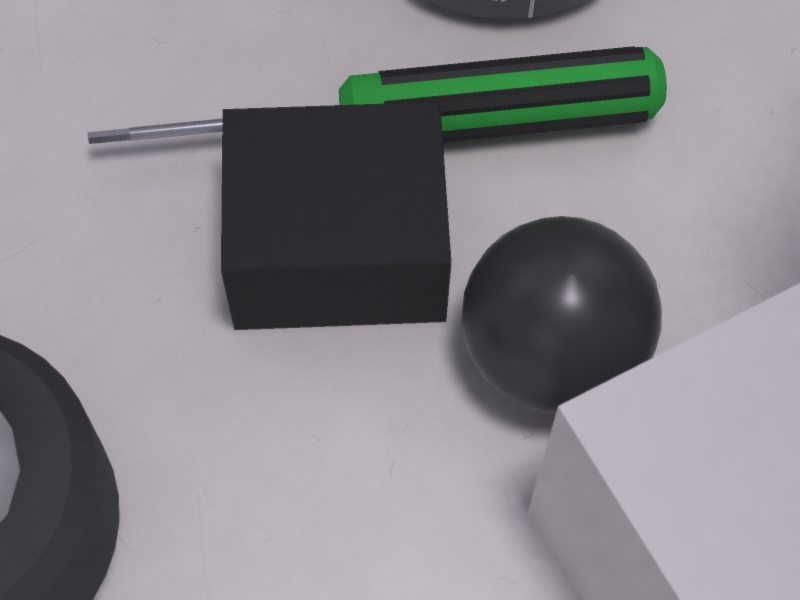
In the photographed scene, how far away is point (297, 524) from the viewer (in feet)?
1.01

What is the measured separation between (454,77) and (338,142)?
0.04m

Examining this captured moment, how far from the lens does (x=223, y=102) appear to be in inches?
13.97

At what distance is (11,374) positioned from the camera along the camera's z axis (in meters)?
0.28

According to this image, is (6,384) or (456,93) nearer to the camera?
(6,384)

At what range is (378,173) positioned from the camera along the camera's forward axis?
0.31 meters

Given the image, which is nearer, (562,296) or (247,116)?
(562,296)

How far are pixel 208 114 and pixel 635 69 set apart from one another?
0.10 metres

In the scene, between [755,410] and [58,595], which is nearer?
[755,410]

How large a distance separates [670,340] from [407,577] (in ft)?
0.27

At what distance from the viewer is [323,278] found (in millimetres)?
305

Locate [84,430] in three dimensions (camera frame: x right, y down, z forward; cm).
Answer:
(-6.3, 2.6, 28.2)

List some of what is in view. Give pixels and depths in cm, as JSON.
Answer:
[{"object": "block", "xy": [334, 215], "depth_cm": 30.6}]

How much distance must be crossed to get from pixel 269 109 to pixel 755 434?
0.433 ft

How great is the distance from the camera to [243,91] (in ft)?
1.17

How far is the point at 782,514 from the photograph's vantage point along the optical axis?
0.24 meters

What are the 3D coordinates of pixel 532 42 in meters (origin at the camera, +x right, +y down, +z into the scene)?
(0.034, -0.066, 0.364)

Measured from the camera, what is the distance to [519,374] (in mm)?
291
